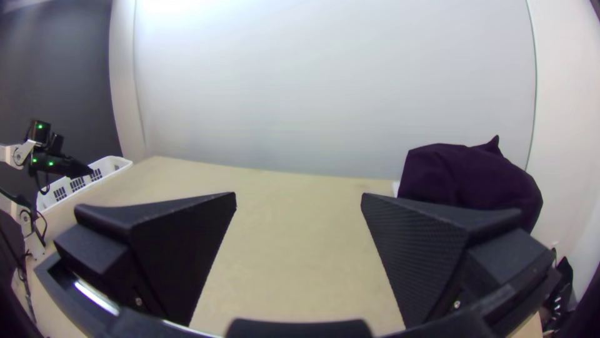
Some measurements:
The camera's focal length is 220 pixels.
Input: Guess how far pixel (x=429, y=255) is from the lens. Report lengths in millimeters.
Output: About 53 millimeters.
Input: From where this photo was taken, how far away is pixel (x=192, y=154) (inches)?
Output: That's 36 inches.
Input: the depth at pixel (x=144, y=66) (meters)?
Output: The depth is 0.92 meters.
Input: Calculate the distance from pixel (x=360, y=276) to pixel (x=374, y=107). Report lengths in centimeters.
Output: Just about 46 centimeters.
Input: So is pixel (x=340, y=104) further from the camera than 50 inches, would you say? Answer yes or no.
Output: No
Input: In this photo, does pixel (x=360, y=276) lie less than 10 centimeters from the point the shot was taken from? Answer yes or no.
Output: No
